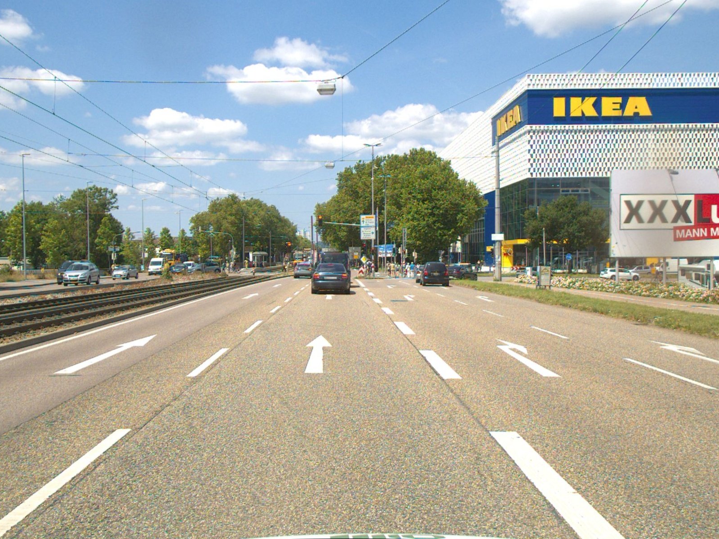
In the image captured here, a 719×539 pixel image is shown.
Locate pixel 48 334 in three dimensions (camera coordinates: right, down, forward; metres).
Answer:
(-6.73, 1.34, 15.60)

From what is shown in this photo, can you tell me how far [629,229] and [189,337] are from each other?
28642 millimetres

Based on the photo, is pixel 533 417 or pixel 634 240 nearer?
pixel 533 417

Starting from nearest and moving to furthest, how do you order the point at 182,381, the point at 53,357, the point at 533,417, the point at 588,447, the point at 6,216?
the point at 588,447 < the point at 533,417 < the point at 182,381 < the point at 53,357 < the point at 6,216

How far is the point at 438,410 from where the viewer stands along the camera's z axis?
7.44 m

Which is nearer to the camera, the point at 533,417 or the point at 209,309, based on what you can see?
the point at 533,417

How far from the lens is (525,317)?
67.5 feet

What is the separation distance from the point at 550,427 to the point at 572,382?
9.10ft

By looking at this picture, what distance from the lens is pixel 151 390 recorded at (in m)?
8.40

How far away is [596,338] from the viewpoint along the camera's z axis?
15057 mm

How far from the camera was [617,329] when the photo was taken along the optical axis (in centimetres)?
1742

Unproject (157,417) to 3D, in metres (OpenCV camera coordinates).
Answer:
(-1.96, 1.37, 7.02)

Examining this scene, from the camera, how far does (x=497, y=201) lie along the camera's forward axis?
205ft

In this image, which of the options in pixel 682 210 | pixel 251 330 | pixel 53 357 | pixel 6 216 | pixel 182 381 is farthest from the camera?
pixel 6 216

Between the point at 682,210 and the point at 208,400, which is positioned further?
the point at 682,210

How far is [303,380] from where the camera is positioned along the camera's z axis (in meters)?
9.31

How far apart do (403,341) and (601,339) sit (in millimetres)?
4297

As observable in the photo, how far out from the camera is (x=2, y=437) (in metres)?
6.21

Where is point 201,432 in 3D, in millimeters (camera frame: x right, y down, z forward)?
(-1433, 1412, 6573)

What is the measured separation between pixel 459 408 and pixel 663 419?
6.54 ft

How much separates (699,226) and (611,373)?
3051cm

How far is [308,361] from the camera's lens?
10935 mm

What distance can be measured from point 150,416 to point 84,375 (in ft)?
9.68
